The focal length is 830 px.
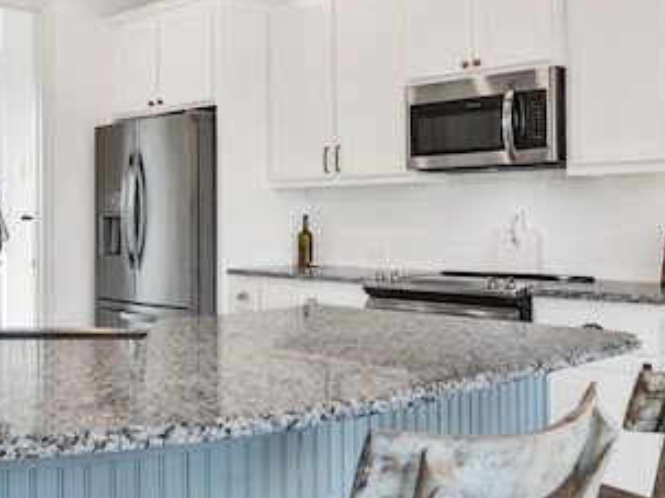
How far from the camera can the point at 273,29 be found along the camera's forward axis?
15.1 ft

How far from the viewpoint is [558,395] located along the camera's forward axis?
3330 millimetres

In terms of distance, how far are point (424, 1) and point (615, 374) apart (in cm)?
183

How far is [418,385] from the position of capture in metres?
1.28

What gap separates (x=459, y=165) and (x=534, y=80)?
0.49 meters

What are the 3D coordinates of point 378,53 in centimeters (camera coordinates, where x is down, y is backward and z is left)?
(-98, -416, -22)

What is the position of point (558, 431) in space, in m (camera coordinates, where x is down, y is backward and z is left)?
(0.21, -1.05, -0.26)

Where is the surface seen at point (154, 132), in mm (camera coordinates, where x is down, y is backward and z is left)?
(-645, -4490, 986)

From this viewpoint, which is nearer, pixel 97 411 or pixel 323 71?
pixel 97 411

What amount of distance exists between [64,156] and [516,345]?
3683mm

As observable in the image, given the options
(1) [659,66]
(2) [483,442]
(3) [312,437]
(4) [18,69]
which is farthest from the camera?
(4) [18,69]

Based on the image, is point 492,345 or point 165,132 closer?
point 492,345

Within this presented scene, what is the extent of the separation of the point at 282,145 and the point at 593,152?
1.75 m

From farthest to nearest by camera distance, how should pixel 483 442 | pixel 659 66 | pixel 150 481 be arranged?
pixel 659 66
pixel 150 481
pixel 483 442

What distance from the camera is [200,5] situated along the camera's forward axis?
445cm

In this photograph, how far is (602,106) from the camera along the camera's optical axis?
3.41 metres

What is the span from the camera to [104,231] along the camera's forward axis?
15.7ft

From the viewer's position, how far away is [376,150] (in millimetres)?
4193

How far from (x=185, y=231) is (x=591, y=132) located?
206 centimetres

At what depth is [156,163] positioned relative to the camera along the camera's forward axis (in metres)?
4.48

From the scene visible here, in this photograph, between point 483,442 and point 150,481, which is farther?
point 150,481

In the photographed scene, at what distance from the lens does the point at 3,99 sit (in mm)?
5669

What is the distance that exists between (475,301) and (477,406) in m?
1.57
